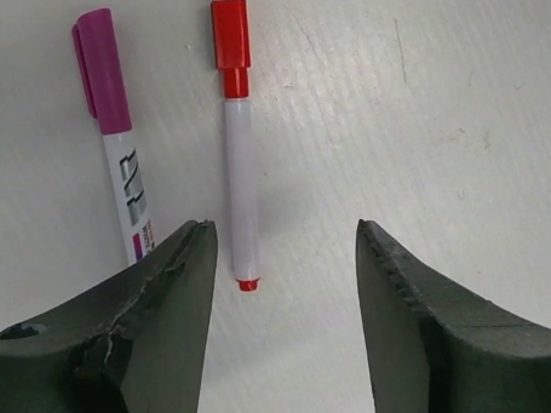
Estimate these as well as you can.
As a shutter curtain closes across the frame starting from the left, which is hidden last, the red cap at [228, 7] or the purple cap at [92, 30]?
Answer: The red cap
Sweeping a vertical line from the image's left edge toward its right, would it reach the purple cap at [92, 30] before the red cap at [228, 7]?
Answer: Yes
